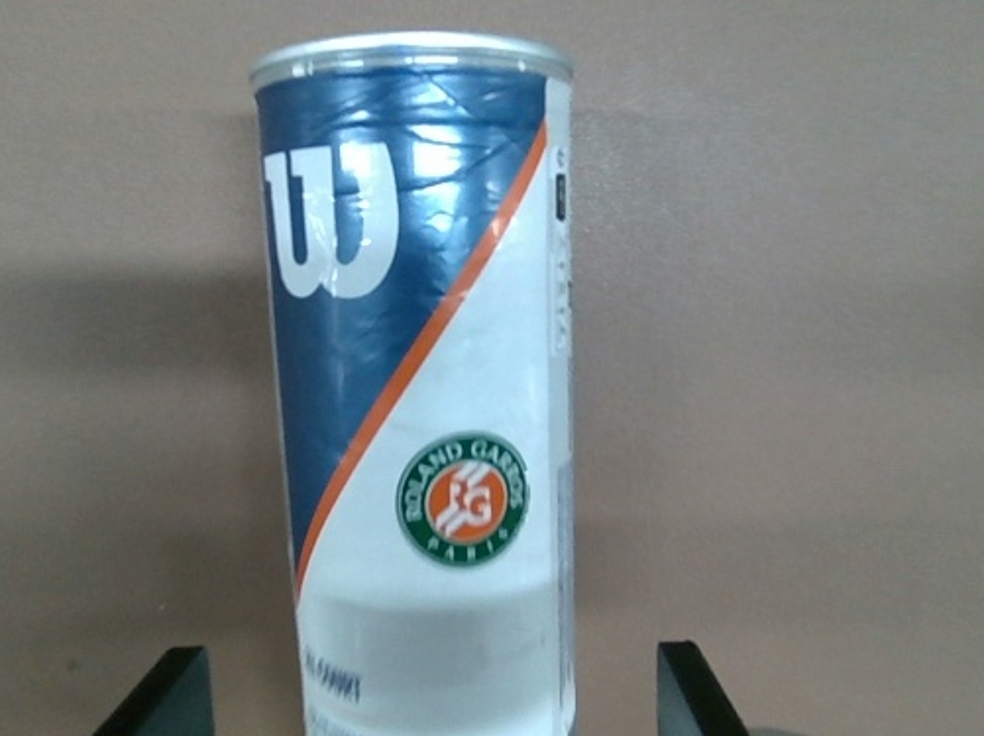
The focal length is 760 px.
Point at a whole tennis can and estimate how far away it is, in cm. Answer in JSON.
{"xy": [417, 146], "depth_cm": 14.6}
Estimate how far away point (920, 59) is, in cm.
22.3
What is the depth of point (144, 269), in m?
0.217
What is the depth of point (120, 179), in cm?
21.2
